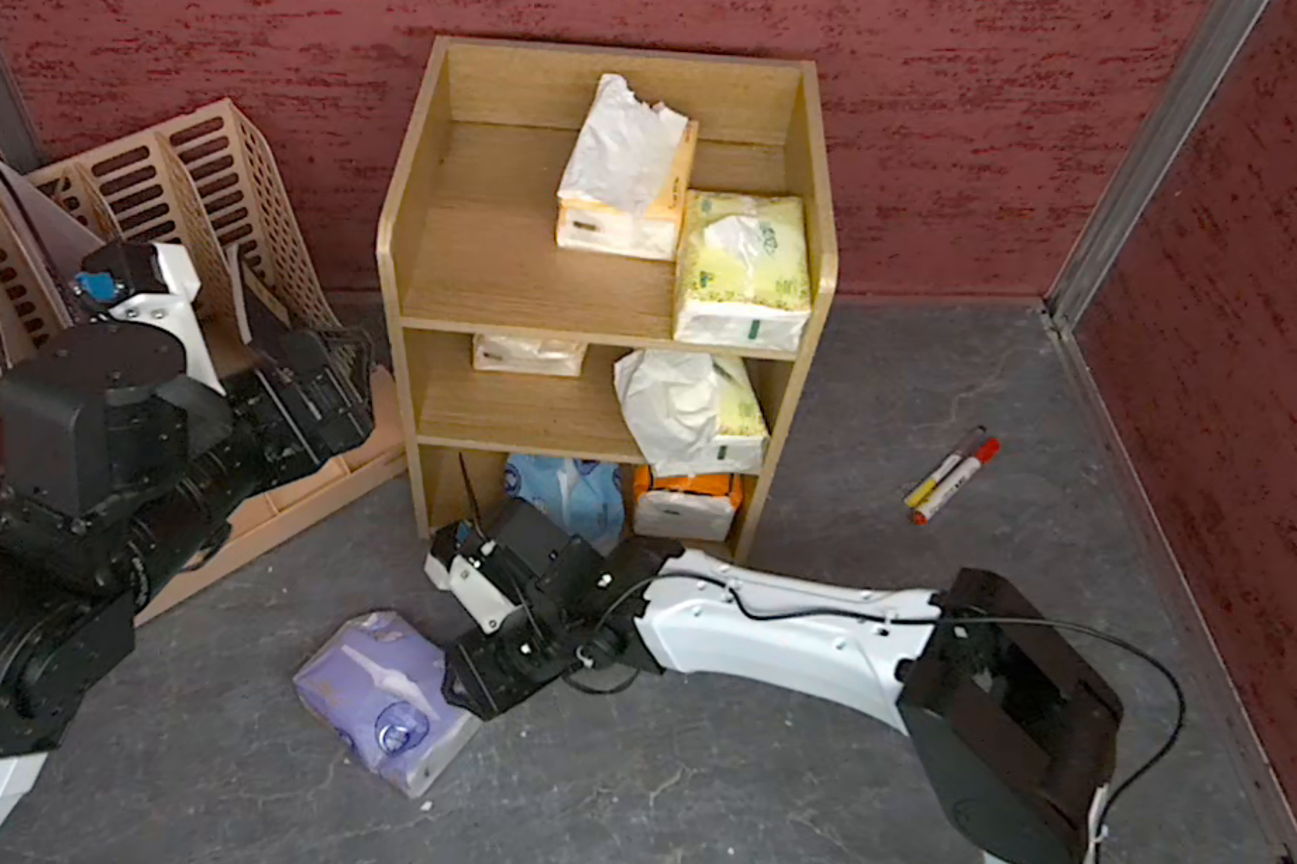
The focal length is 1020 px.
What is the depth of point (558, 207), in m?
0.80
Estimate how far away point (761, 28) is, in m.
0.99
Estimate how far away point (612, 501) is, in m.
0.98
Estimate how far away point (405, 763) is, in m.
0.83
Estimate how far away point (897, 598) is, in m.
0.54
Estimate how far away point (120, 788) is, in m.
0.87
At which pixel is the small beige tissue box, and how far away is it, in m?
(535, 355), 0.907 m
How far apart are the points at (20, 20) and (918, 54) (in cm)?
88.4
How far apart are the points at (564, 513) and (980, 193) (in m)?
0.62
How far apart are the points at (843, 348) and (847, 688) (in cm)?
70.8
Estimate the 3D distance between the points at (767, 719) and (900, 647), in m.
0.43
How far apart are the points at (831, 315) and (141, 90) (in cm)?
74.3
